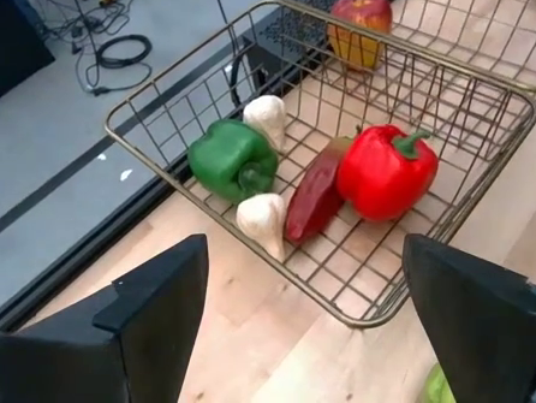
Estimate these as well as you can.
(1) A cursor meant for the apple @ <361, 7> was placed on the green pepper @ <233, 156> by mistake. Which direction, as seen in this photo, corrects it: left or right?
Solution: Right.
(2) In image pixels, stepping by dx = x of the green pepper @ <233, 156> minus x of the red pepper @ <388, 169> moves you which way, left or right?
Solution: Left.
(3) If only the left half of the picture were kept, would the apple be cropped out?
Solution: Yes.
